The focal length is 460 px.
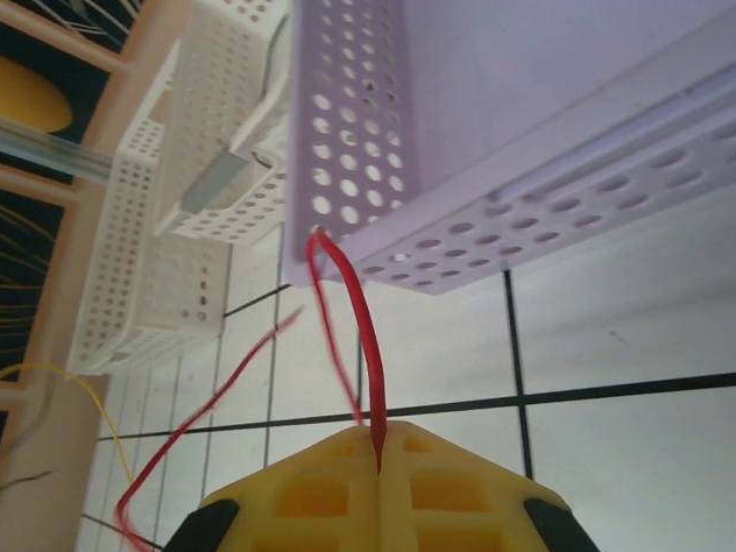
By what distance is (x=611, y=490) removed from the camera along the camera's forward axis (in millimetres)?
149

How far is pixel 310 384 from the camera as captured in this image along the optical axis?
0.294 metres

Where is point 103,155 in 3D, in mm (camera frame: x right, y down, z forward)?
(-492, -224, 850)

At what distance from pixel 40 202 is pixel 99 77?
0.260 m

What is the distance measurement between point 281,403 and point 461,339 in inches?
6.22

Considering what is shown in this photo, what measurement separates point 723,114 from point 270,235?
1.076 ft

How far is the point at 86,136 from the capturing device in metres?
0.803

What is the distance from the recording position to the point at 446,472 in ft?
0.232

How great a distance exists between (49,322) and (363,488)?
0.858 metres

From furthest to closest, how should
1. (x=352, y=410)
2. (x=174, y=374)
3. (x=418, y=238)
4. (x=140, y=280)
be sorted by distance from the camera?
(x=174, y=374) > (x=140, y=280) > (x=352, y=410) > (x=418, y=238)

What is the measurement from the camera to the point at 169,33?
2.004 ft

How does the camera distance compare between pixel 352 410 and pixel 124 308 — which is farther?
pixel 124 308

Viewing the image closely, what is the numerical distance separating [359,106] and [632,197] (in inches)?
5.67

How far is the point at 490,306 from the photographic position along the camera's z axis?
20.4 centimetres

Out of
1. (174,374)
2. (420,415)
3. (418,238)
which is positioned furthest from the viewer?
(174,374)

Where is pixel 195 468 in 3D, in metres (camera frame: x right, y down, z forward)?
(-0.151, 0.168, 0.397)

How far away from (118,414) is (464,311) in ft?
1.924

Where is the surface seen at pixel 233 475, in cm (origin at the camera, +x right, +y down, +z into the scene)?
(-10.1, 15.0, 34.3)

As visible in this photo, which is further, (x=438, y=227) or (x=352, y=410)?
(x=352, y=410)

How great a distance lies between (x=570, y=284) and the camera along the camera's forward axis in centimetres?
17.8

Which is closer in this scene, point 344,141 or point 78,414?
point 344,141

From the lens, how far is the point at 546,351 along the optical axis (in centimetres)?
17.9

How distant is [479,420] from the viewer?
19.4cm
